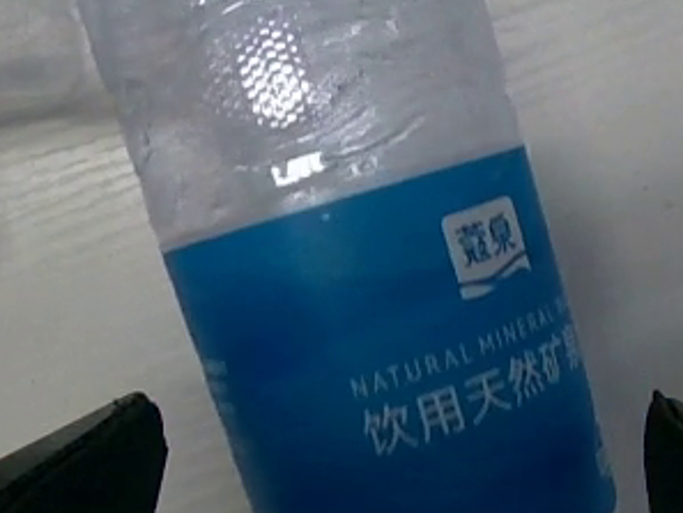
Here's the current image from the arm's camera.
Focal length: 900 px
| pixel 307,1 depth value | 5.5 in. |
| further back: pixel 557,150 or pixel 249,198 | Pixel 557,150. |
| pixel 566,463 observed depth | 5.4 in. |
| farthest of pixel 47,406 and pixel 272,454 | Pixel 47,406. |
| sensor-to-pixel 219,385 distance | 5.6 in. |
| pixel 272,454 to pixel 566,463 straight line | 1.8 in. |
